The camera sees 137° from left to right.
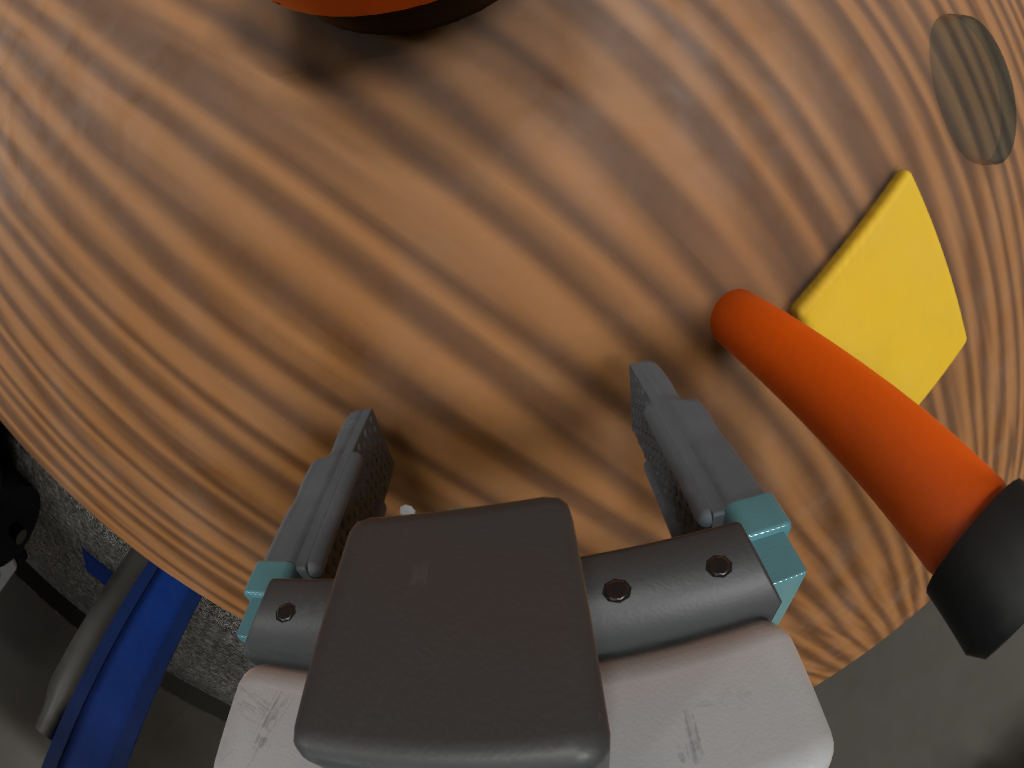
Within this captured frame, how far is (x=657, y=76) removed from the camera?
0.118 meters

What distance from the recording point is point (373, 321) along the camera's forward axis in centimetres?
16.0

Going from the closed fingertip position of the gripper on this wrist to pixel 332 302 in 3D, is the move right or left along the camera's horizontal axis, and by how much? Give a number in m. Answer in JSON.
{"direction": "left", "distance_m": 0.067}

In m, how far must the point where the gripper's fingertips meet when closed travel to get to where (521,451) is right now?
0.037

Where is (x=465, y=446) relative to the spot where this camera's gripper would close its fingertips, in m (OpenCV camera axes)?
(-0.018, 0.015, 0.030)

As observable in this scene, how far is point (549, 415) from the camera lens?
181 millimetres

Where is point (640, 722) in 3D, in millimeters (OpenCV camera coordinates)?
(17, 44, 41)

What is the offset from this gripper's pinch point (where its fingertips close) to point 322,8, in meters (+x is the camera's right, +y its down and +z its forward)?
(-0.048, -0.113, -0.082)

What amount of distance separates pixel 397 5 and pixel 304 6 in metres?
0.026

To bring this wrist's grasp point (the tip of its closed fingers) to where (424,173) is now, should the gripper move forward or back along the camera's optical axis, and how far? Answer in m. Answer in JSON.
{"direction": "back", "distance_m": 0.023}

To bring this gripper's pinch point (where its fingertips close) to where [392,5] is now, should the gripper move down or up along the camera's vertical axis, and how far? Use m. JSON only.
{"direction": "up", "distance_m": 0.113}

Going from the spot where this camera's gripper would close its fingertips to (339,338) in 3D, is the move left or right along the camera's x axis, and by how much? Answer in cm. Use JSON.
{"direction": "left", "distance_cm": 6.7}

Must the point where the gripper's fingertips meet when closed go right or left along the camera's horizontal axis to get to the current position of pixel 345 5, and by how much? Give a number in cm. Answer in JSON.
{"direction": "left", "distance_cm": 4.1}

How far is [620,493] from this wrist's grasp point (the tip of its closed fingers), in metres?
0.083

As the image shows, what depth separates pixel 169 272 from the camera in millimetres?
144

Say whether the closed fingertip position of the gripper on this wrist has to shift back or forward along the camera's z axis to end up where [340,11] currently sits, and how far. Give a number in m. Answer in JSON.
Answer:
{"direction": "back", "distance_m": 0.079}

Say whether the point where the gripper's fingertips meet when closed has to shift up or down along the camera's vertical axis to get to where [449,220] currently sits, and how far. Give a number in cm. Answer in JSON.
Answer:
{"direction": "up", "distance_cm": 7.0}

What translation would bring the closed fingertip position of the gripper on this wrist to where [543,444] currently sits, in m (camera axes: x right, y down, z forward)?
(0.017, 0.014, 0.030)
